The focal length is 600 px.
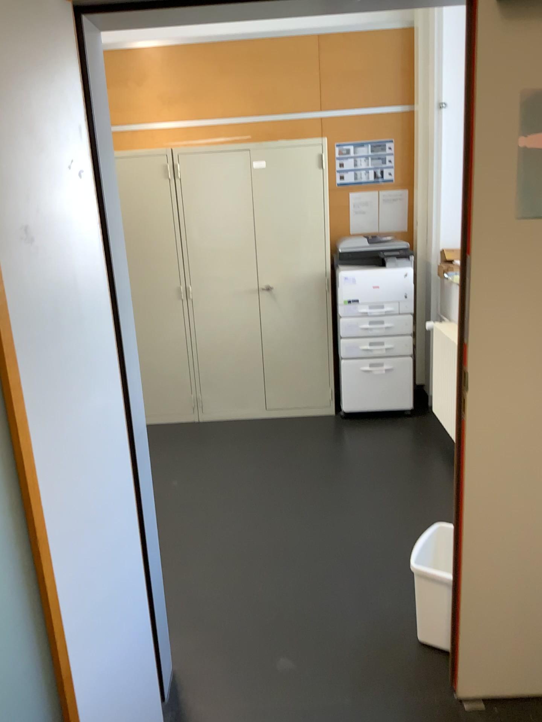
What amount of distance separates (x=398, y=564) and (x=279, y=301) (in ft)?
6.83

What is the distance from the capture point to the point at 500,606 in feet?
5.74

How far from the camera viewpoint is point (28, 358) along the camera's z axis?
4.11ft

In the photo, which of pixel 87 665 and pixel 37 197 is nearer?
pixel 37 197

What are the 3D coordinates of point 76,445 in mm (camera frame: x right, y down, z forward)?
(-450, 215, 1401)

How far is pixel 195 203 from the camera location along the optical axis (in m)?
4.01

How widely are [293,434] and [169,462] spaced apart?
2.82 feet

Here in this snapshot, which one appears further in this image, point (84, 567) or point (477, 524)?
point (477, 524)

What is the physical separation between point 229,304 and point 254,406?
29.8 inches

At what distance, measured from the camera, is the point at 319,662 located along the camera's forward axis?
2.04m

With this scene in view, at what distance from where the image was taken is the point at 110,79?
4.25 meters

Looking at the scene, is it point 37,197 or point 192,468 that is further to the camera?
point 192,468

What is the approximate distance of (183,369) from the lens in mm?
4293

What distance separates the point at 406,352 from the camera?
4.11 m

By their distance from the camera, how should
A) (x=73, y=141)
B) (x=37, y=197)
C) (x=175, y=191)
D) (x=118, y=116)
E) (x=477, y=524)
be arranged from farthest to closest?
(x=118, y=116) > (x=175, y=191) > (x=477, y=524) > (x=73, y=141) > (x=37, y=197)

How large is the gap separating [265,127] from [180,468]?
8.16 ft

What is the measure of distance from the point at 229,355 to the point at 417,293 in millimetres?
1383

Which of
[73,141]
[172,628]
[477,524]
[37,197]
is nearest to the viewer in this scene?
[37,197]

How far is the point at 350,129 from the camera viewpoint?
4.32m

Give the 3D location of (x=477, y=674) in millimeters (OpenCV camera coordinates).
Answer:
(617, 956, 1796)

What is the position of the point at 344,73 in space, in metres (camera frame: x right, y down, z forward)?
(0.52, -1.97, 4.24)

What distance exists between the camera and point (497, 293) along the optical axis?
4.99ft

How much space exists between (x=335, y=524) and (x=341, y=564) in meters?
0.32
